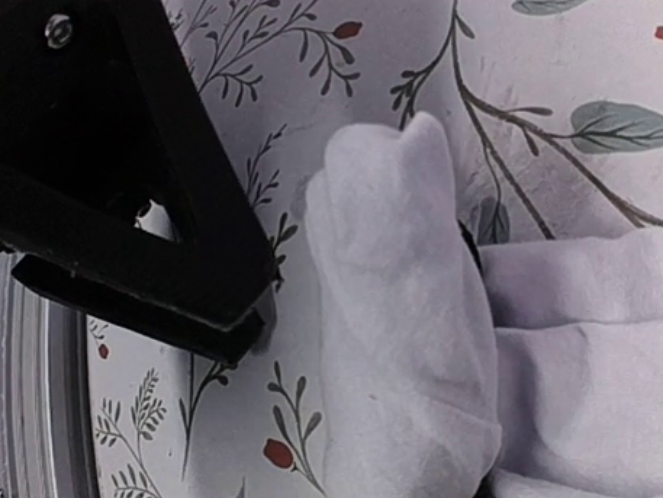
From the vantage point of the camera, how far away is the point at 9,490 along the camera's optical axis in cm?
22.4

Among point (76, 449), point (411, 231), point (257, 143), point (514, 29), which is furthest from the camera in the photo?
point (76, 449)

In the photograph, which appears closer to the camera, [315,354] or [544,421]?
[544,421]

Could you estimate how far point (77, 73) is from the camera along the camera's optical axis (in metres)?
0.086

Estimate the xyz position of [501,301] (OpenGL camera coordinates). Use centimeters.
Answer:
(3.5, -1.1, -9.8)

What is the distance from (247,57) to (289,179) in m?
0.067

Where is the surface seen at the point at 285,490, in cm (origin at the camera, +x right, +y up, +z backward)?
(-1.3, -6.4, -12.1)

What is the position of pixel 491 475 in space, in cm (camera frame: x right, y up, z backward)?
(2.9, -4.2, -8.2)

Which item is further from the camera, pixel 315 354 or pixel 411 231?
pixel 315 354

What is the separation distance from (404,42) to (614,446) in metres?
0.121

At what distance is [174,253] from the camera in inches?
3.22

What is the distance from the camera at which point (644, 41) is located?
9.6 cm

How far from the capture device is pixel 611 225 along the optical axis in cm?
9.2

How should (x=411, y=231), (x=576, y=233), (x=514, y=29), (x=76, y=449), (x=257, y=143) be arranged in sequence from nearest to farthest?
(x=411, y=231)
(x=576, y=233)
(x=514, y=29)
(x=257, y=143)
(x=76, y=449)

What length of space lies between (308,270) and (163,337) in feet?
0.147

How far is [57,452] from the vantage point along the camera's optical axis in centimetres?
20.3

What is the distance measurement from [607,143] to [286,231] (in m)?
0.090

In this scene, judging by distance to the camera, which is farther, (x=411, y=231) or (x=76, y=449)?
(x=76, y=449)

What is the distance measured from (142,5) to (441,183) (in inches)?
2.61

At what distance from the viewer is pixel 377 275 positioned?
0.225ft

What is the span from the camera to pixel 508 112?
11.3 cm

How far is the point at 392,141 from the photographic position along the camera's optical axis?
6.8 centimetres

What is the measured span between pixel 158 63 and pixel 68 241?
0.118 feet
